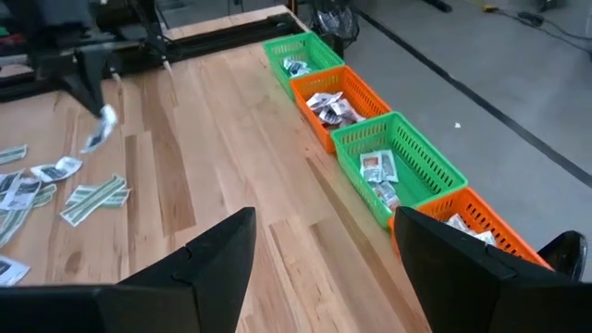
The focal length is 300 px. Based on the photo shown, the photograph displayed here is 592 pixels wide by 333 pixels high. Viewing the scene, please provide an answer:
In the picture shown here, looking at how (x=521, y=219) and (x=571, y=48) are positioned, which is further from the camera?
(x=571, y=48)

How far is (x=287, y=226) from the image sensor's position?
39.1 cm

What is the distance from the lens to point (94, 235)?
1.289 ft

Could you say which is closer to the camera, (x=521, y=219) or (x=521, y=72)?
(x=521, y=219)

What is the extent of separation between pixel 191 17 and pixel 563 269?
3.312 meters

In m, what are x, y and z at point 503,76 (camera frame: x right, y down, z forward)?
(1.388, -0.618, 2.039)

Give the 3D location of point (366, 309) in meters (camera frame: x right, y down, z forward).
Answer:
(0.070, 0.153, 0.320)

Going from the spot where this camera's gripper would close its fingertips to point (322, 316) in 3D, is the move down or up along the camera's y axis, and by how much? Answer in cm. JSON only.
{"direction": "down", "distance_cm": 14.1}

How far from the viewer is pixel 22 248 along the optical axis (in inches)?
15.13

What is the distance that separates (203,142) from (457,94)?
6.197ft

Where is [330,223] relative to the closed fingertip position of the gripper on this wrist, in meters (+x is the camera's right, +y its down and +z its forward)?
(0.028, 0.056, 0.282)

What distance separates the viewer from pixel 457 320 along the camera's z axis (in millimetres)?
71

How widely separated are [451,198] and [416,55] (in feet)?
7.240

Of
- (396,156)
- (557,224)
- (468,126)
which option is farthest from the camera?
(468,126)

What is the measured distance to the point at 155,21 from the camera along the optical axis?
75.4 cm

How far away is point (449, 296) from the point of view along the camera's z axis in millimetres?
74

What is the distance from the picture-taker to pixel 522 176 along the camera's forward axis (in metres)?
1.467

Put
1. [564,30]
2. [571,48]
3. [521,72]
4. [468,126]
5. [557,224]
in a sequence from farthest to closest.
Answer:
[564,30], [571,48], [521,72], [468,126], [557,224]

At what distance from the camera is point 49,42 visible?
1.046 ft

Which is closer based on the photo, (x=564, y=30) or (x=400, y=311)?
(x=400, y=311)

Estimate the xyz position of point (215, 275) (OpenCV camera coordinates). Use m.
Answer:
(-0.020, 0.025, 0.068)

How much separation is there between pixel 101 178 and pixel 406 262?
49.9cm

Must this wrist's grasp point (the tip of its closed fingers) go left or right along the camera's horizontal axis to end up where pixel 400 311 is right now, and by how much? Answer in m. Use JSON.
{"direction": "right", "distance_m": 0.095}

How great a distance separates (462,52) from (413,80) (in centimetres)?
58.1

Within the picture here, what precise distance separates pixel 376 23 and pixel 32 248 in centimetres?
283.5

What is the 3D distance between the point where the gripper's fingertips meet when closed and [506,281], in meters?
0.060

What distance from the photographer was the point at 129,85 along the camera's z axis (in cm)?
62.8
